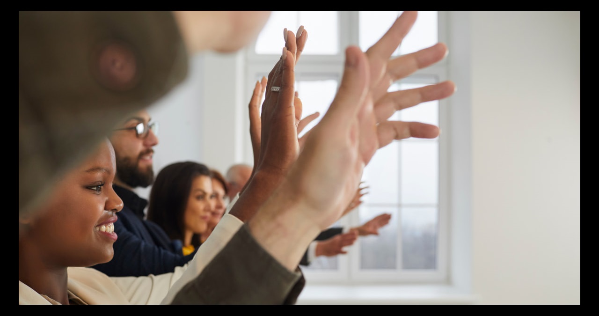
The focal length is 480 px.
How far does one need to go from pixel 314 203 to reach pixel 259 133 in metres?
0.36

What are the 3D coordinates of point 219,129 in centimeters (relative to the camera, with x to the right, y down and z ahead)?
(-52, -18, 312)

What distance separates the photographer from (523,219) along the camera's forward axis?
321 cm

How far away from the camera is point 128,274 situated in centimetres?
101

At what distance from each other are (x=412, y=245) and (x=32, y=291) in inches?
127

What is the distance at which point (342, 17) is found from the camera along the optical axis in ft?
11.6

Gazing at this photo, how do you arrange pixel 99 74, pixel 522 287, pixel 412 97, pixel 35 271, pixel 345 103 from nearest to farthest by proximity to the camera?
pixel 99 74, pixel 345 103, pixel 412 97, pixel 35 271, pixel 522 287

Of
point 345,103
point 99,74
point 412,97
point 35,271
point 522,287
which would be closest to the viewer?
point 99,74

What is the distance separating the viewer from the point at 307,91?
3453mm

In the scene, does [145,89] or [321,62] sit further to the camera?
[321,62]

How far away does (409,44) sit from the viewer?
3.57 m

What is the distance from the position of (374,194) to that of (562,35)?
170 centimetres

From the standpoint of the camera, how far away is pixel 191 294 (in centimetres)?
36

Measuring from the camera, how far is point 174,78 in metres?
0.22

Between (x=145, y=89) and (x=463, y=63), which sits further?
(x=463, y=63)

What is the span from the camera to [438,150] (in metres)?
3.52

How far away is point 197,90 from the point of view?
266 cm

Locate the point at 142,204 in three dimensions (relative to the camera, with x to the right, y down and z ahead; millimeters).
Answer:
(-408, 121, 1250)

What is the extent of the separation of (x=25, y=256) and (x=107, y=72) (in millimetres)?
479

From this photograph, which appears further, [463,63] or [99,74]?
[463,63]

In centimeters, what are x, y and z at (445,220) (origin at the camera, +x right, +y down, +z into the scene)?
(107, 45, 350)

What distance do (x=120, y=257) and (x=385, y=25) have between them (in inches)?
118

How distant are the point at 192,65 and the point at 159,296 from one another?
2.34 feet
